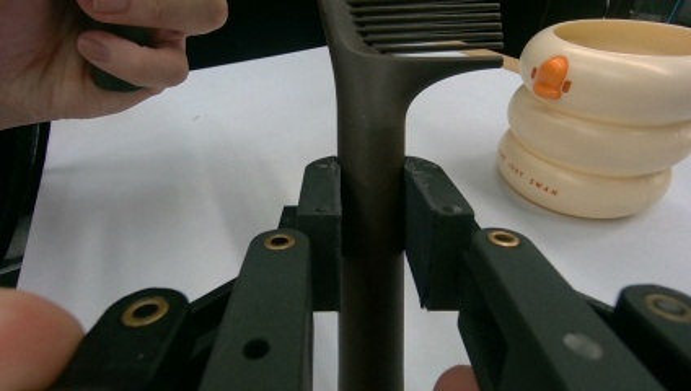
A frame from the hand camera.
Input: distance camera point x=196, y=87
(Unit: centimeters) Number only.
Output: 42.9
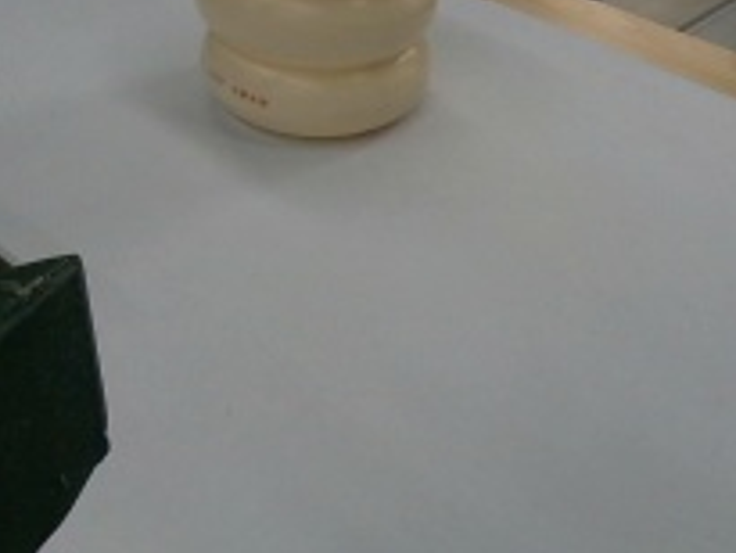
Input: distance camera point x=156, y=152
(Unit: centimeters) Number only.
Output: 33.2
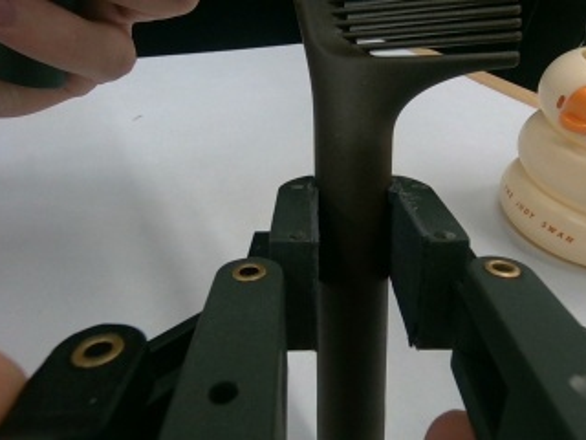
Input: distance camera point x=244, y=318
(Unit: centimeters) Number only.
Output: 6.1
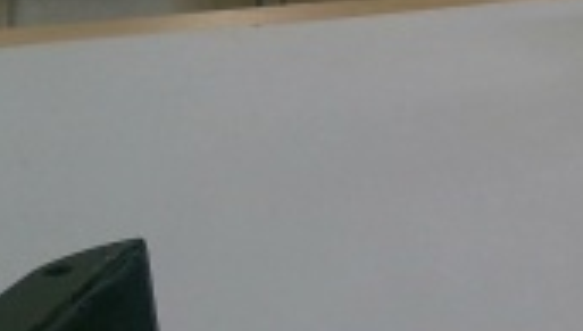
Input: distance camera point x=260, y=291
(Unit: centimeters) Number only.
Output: 22.7
